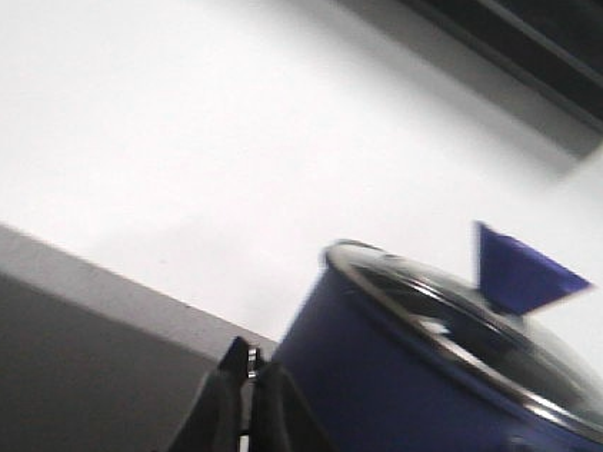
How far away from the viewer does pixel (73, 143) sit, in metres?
0.537 m.
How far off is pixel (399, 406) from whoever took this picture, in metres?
0.290 m.
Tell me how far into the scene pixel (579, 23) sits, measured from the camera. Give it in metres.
0.569 m.
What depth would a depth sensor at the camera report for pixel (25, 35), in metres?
0.503 m.
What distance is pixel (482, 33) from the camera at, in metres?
0.529 m.
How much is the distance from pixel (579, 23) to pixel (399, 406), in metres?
0.402 m.
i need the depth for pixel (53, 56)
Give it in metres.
0.513 m.
